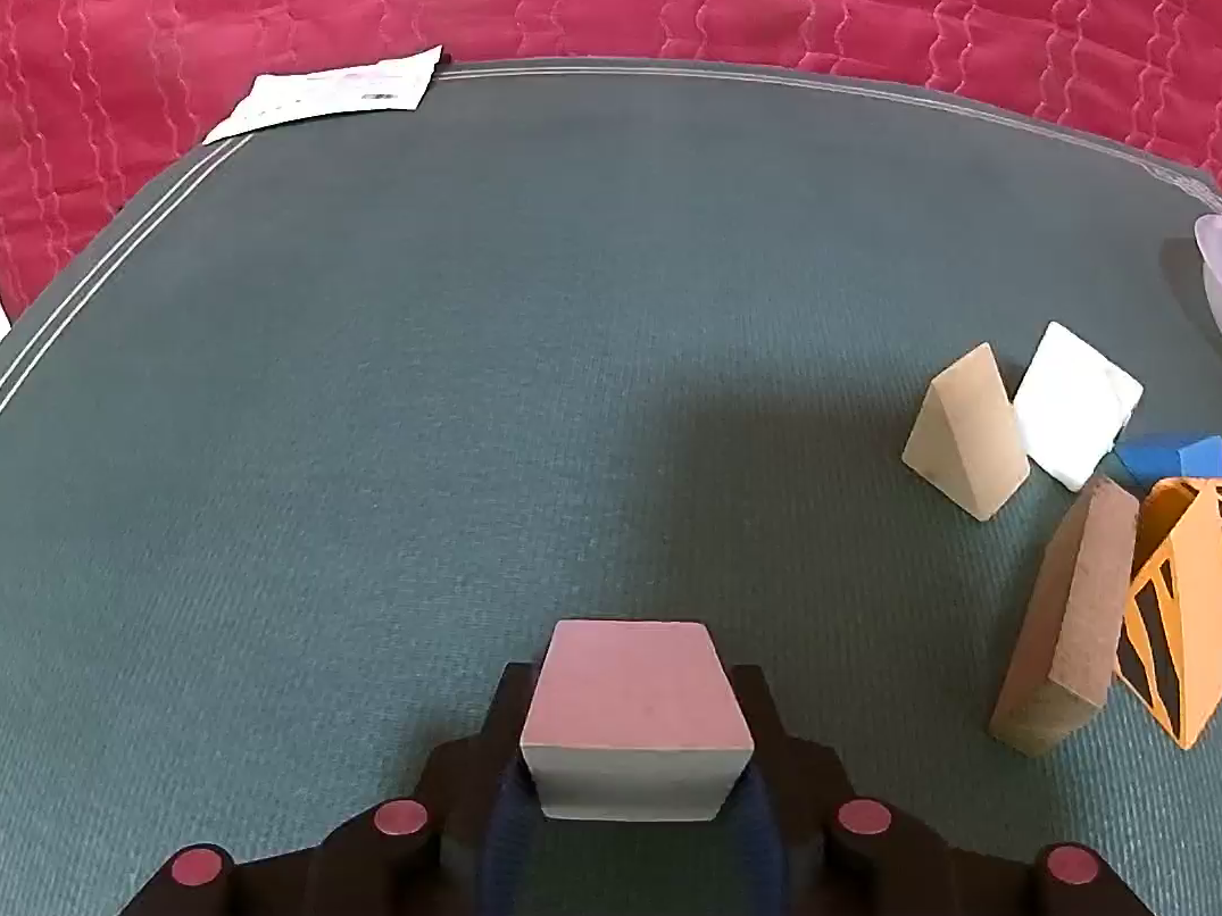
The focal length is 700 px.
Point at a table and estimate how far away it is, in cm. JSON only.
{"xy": [292, 384], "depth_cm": 19.0}
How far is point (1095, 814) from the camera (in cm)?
11.3
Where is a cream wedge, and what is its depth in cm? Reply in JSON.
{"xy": [969, 430], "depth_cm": 15.8}
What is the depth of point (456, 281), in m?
0.225
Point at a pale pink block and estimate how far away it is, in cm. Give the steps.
Pixel: (634, 715)
Endpoints: (525, 719), (746, 724)
Apparent size = sqrt((746 - 525)^2 + (724 - 719)^2) = 221 px
Physical size ≈ 3.1 cm
Distance = focal length * physical size / apparent size = 700 * 3.1 / 221 = 9.8 cm
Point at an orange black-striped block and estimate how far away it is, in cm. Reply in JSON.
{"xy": [1189, 602], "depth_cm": 11.3}
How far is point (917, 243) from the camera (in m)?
0.256
